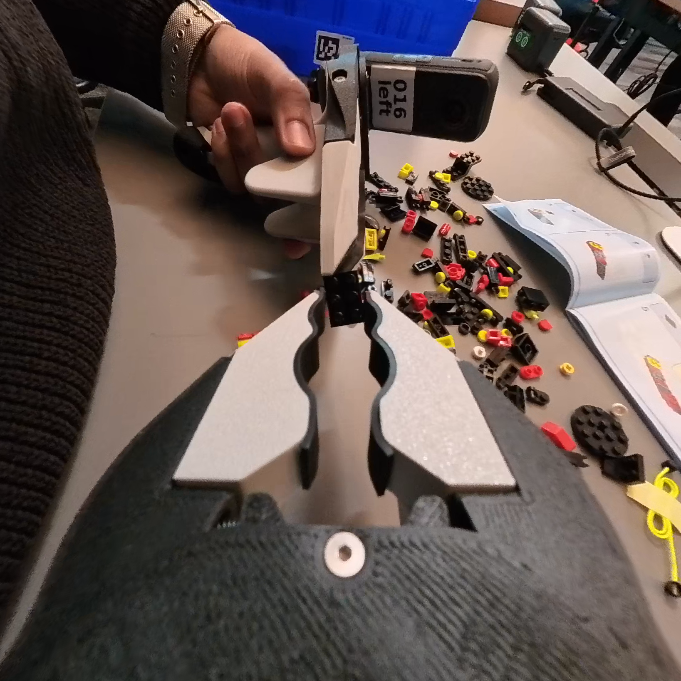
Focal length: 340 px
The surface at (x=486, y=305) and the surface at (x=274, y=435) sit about 0.20 m from each other.
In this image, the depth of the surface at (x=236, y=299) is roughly 0.21 m.
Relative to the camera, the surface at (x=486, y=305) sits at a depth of 0.23 m.
